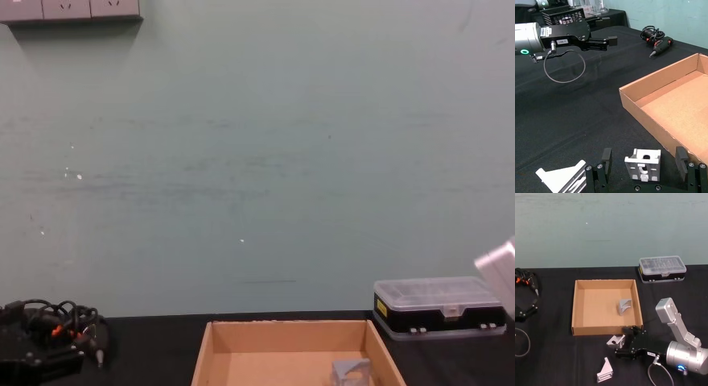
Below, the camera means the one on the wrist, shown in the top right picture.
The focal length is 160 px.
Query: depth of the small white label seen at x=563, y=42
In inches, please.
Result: Its depth is about 12.6 inches.
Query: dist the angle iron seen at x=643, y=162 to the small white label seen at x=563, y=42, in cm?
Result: Roughly 28.4 centimetres.
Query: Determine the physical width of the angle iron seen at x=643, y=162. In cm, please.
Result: My estimate is 3.5 centimetres.
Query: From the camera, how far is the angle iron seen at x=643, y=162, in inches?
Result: The depth is 6.2 inches.
